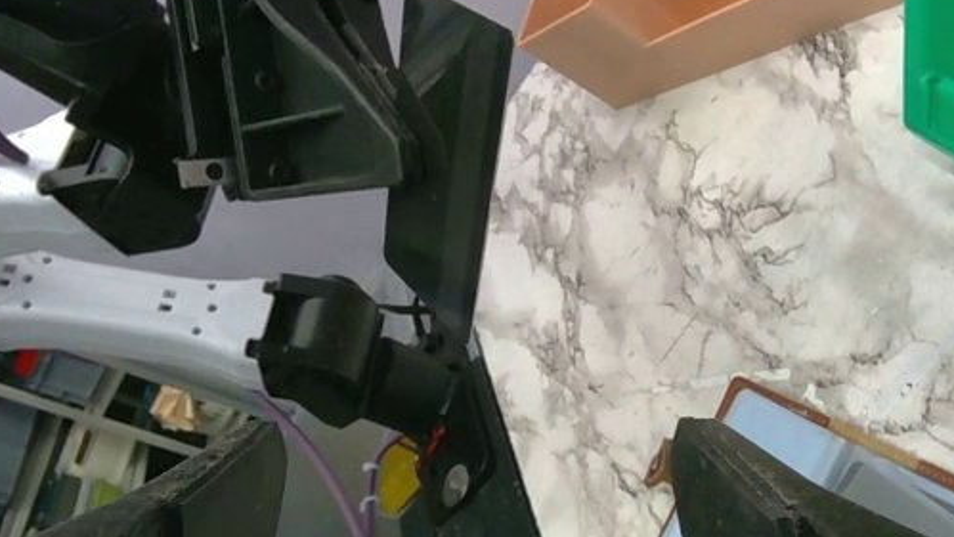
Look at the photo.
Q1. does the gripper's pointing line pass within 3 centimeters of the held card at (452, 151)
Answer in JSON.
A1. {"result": true}

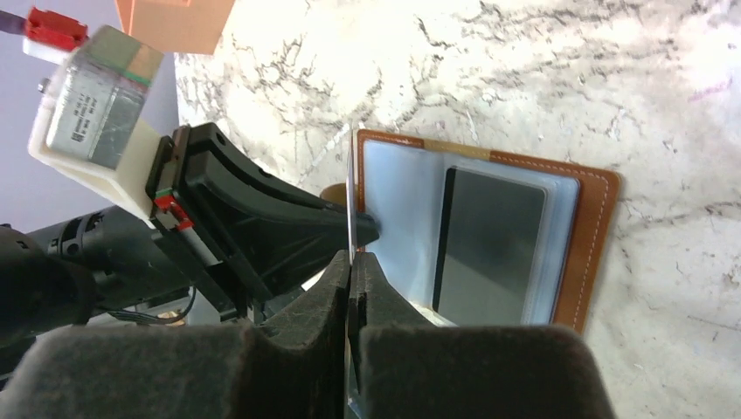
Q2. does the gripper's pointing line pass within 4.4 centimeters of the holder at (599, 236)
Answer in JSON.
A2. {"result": false}

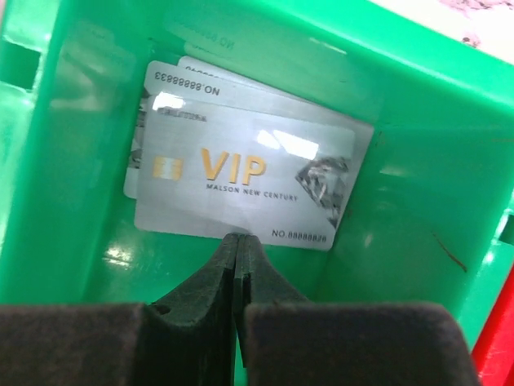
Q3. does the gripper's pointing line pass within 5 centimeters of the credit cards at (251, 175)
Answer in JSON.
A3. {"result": true}

